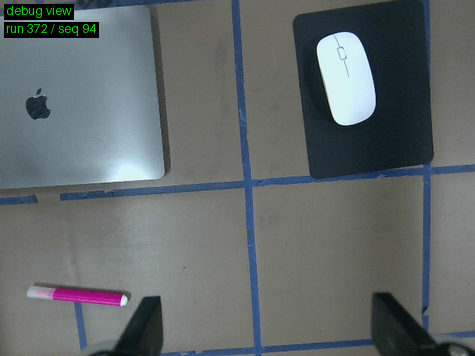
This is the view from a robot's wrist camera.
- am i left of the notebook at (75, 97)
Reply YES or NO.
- NO
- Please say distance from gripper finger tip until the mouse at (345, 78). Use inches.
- around 12.9 in
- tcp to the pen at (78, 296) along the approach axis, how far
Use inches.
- around 11.7 in
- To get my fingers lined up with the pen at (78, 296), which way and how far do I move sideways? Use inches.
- left 9.1 in
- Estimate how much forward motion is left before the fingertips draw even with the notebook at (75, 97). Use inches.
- around 11.3 in
